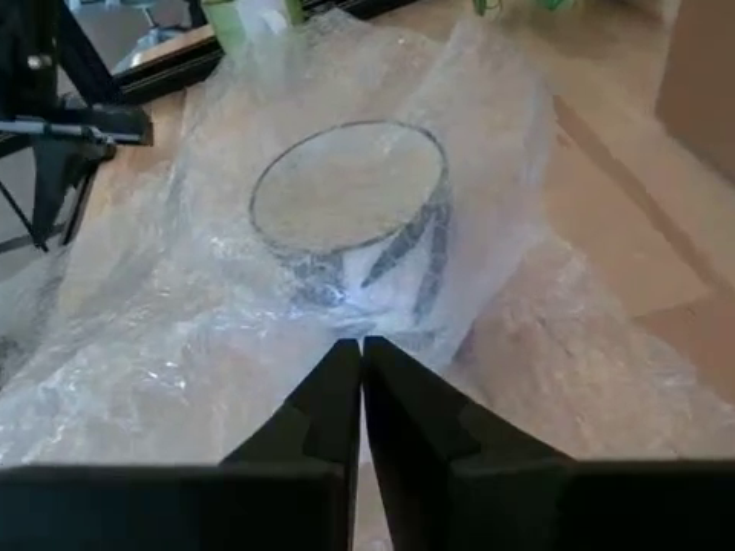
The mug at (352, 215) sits 19.4 cm from the camera.
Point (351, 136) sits 23.0 cm from the camera.
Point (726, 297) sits 25.3 cm from the camera.
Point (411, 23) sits 54.5 cm from the camera.
